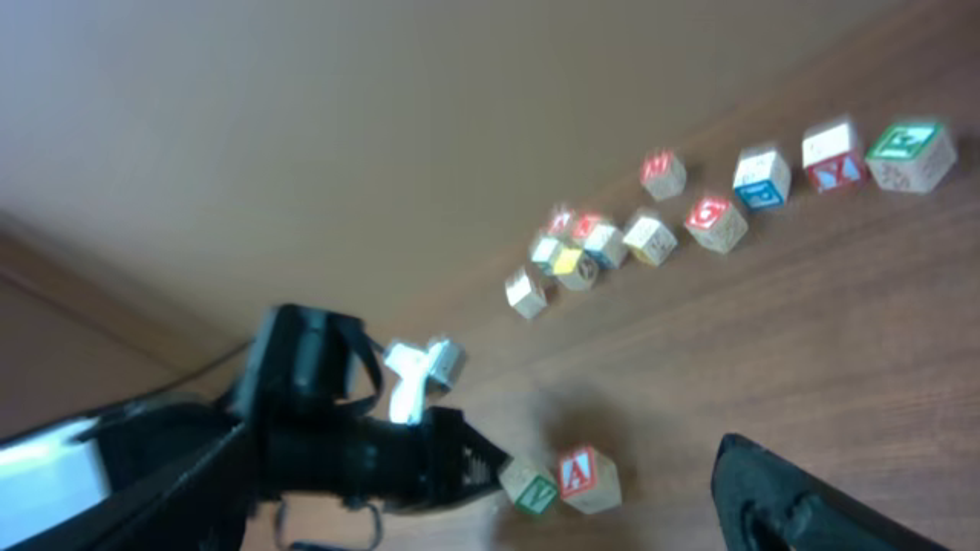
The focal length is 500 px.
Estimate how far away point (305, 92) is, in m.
0.589
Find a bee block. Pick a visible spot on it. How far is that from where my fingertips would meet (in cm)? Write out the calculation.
Where the fingertips would meet: pixel (484, 456), depth: about 9.5 cm
Bee block: pixel (913, 152), depth: about 29.7 cm
Ahead = object depth - fingertip depth = 29.7 - 9.5 = 20.2 cm
Right of the fingertips: about 25.9 cm
Down from the fingertips: about -10.8 cm
Distance = sqrt(ahead^2 + right^2 + down^2) = sqrt(20.2^2 + 25.9^2 + (-10.8)^2) = 34.6 cm
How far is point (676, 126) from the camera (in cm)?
53.5
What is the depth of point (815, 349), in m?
0.299
